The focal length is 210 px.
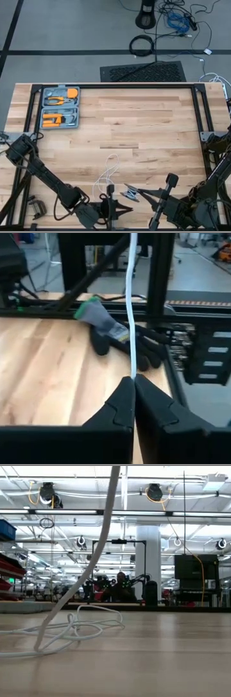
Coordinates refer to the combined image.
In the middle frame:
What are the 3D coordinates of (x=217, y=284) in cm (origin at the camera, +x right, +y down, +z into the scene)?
(147.2, -92.4, 300.2)

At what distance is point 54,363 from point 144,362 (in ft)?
0.505

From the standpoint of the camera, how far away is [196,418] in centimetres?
6.2

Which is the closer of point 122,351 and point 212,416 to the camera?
point 122,351

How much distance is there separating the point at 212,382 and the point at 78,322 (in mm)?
395

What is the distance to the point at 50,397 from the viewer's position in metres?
0.292

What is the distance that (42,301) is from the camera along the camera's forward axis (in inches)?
20.87

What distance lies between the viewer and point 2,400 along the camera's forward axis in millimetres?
284

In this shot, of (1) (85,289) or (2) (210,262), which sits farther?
(2) (210,262)

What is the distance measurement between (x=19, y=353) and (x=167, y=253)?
33.7cm

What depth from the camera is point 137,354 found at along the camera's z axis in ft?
1.186

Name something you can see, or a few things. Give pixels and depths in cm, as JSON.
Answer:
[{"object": "dark work glove", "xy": [119, 339], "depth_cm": 40.7}]

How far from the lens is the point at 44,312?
0.488 metres

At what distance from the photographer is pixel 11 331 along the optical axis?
439 millimetres

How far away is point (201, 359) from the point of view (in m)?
0.532

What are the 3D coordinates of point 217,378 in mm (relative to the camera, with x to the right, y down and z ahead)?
(277, 81, 560)

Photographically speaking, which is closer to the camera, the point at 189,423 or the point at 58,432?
the point at 58,432

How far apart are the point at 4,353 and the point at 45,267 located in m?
3.468
